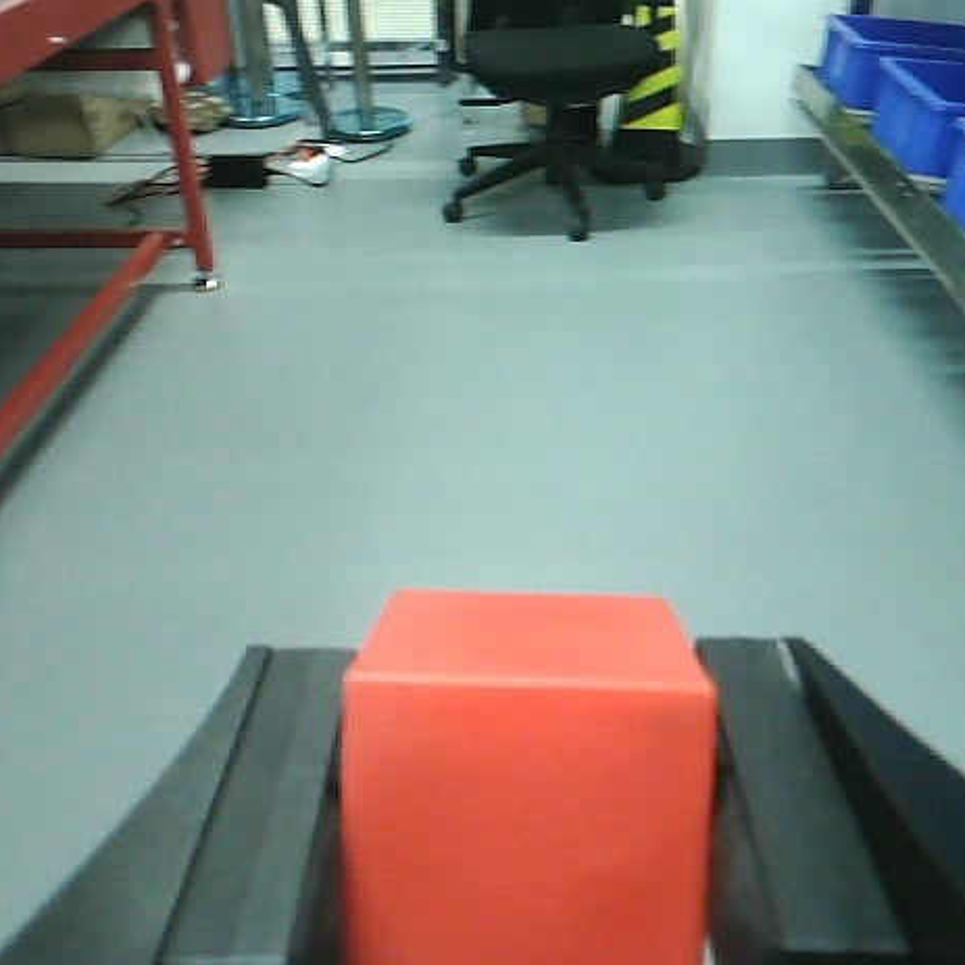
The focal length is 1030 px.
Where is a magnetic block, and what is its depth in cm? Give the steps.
Location: (528, 734)
Edges: (342, 777), (711, 777)
Apparent span = 711 - 342 = 369 px
Physical span ≈ 3.4 cm
Depth = focal length · physical span / apparent span = 1030 · 3.4 / 369 = 9.5 cm
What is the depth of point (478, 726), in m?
0.093
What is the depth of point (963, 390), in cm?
204.6
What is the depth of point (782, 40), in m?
2.917
